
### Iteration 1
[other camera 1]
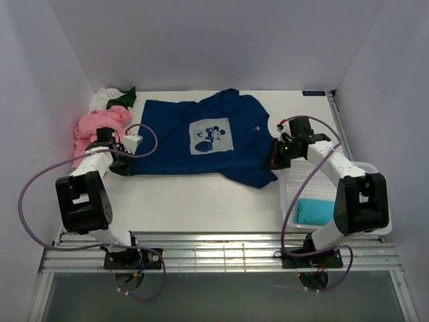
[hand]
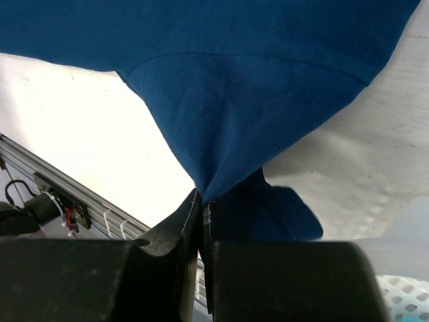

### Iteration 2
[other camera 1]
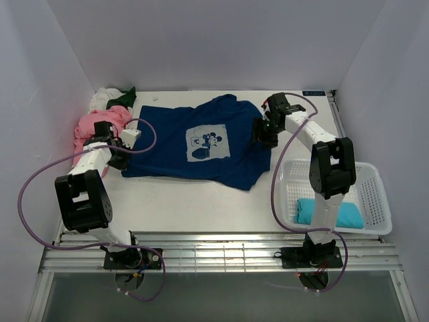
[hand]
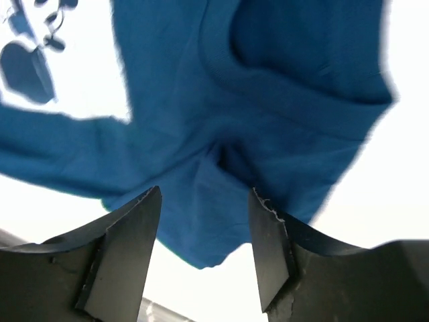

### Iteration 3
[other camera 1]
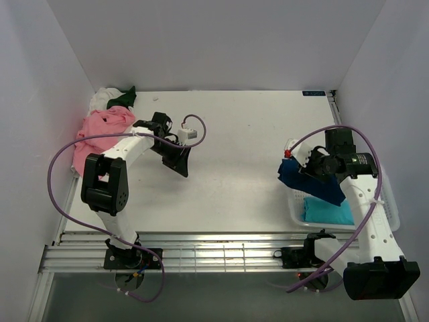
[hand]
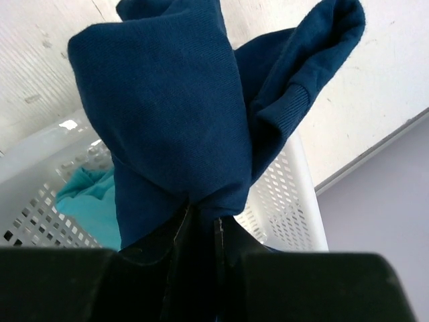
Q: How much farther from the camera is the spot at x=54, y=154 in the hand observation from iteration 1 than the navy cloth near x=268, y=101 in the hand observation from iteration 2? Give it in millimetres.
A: 336 millimeters
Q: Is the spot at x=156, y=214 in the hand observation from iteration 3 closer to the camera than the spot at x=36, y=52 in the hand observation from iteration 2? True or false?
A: true
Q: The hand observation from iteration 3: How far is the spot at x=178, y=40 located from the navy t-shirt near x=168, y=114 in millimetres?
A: 31 millimeters
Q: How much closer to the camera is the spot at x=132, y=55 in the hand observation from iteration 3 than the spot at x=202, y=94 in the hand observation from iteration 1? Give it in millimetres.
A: 104 millimeters
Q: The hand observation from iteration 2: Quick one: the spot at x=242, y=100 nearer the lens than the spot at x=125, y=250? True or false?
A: false
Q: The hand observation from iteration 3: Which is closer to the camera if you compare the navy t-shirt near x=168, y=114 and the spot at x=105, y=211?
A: the navy t-shirt near x=168, y=114
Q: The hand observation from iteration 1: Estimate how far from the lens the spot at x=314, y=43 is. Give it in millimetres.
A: 159 millimeters
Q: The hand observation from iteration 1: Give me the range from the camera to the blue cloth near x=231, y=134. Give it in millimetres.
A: 189 millimeters
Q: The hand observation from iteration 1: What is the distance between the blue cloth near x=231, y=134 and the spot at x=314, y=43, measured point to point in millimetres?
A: 78 millimeters
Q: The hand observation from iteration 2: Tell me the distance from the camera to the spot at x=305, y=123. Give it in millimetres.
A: 160 millimeters
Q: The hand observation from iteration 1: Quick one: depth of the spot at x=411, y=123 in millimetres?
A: 153 millimeters
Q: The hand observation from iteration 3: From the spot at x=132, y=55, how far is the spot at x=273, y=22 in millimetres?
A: 253 millimeters
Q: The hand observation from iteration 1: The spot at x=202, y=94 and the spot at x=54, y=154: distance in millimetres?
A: 417 millimeters
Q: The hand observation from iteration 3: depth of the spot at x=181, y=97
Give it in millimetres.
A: 108 millimeters
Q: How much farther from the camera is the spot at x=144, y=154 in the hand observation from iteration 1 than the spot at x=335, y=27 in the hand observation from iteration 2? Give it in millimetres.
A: 191 millimeters
